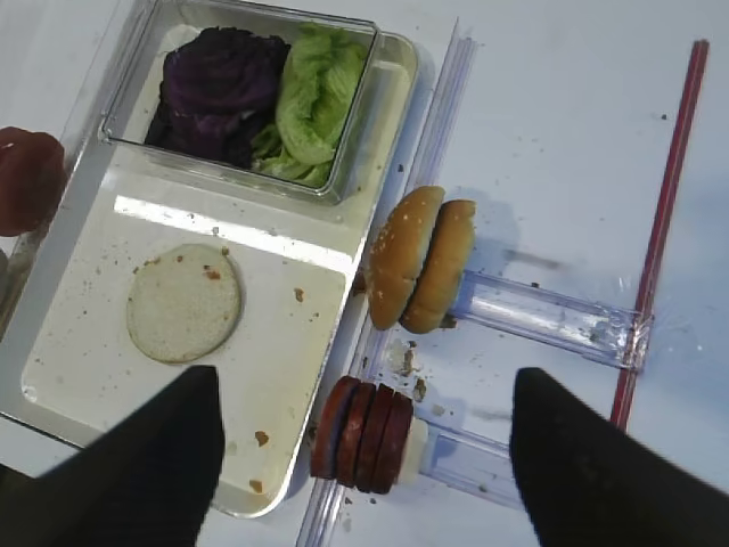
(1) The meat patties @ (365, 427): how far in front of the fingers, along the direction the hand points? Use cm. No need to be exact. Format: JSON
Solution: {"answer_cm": 17}
